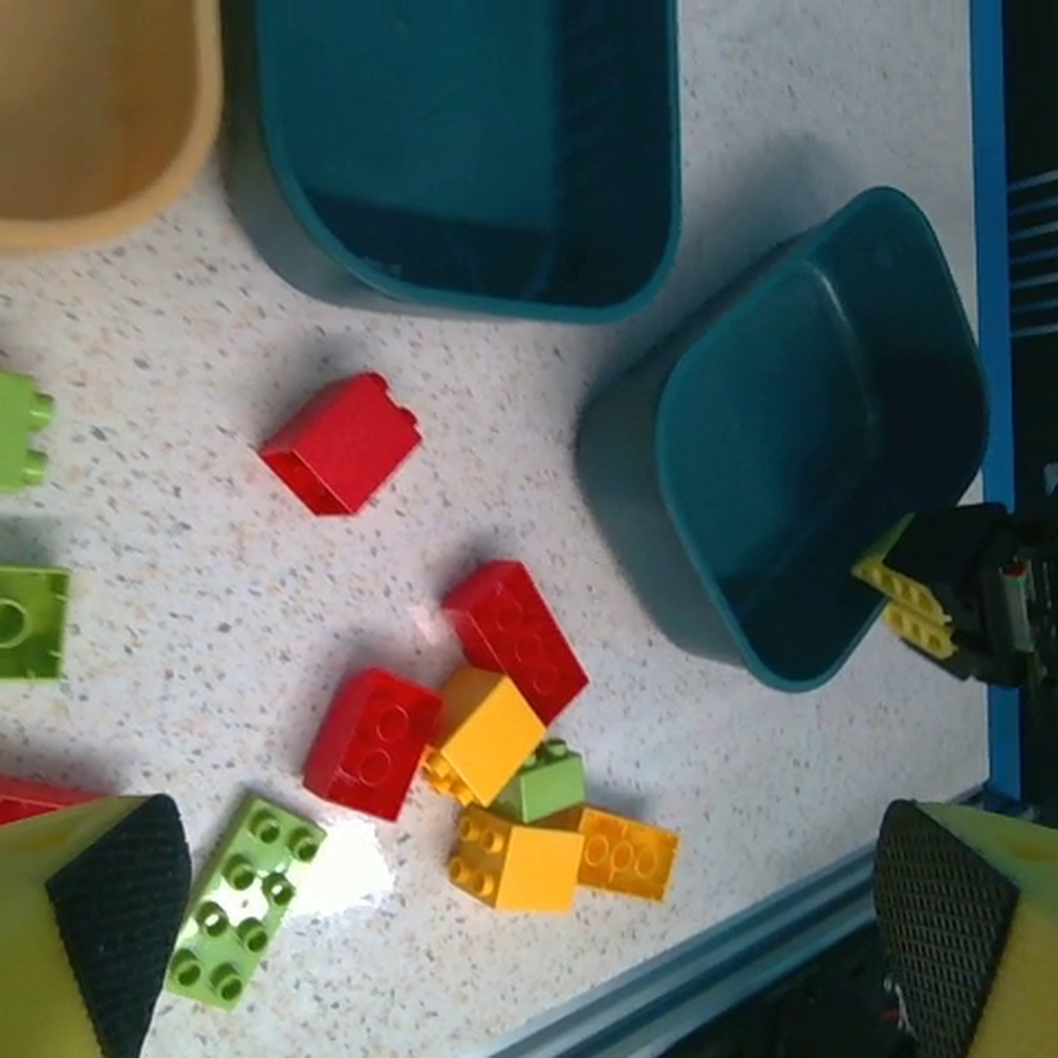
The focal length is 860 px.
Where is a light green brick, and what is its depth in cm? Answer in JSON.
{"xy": [549, 783], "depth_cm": 33.4}
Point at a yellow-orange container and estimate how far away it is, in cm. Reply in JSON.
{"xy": [12, 126], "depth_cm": 24.8}
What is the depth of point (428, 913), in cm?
33.8
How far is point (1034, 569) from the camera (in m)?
0.329
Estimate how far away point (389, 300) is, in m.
0.262
